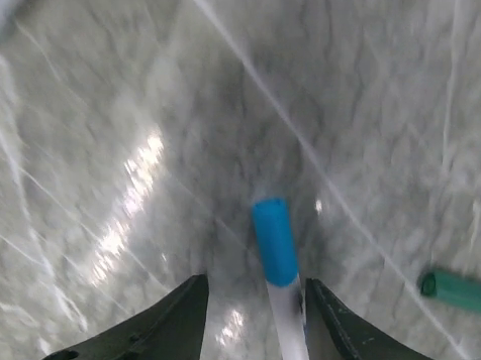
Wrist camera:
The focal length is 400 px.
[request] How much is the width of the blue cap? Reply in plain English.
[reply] Something like 13 mm.
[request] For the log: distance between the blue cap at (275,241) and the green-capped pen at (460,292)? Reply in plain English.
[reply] Approximately 77 mm.
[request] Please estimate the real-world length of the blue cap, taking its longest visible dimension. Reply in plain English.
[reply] That's around 33 mm.
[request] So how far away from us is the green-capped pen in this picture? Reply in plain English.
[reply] 154 mm, roughly.
